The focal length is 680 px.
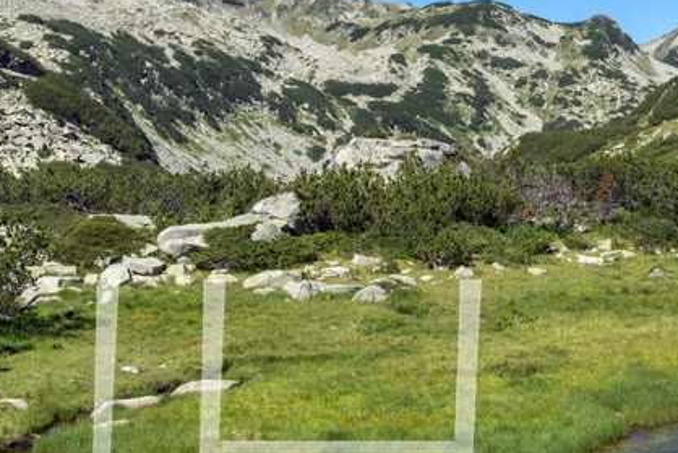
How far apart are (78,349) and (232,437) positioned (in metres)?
13.1

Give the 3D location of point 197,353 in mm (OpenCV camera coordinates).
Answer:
(-5305, 5076, 28619)

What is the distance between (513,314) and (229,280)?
64.0 ft

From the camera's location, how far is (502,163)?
7427 cm

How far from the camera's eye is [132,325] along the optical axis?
3378 cm

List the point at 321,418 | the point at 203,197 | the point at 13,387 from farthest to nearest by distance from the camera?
the point at 203,197, the point at 13,387, the point at 321,418

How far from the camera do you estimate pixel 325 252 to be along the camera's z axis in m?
51.8

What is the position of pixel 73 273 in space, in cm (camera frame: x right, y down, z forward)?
(-1587, 309, 4708)

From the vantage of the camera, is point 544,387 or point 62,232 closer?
point 544,387

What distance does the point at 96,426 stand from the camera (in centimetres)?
2070

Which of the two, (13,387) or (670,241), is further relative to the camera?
(670,241)

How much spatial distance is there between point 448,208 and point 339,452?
129 ft

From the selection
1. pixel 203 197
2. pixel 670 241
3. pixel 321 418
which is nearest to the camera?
pixel 321 418

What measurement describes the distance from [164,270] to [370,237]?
49.7 feet

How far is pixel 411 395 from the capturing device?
2156 cm

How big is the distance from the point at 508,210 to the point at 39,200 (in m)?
51.6

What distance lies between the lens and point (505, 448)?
17.5 m

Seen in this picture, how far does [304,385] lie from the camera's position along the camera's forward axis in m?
23.3

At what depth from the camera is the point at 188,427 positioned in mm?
19944

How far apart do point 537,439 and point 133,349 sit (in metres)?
17.5

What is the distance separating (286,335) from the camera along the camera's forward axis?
102ft

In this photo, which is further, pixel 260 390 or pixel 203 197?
pixel 203 197

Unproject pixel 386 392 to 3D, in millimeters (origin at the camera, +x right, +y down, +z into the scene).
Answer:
(1643, 5372, 21980)
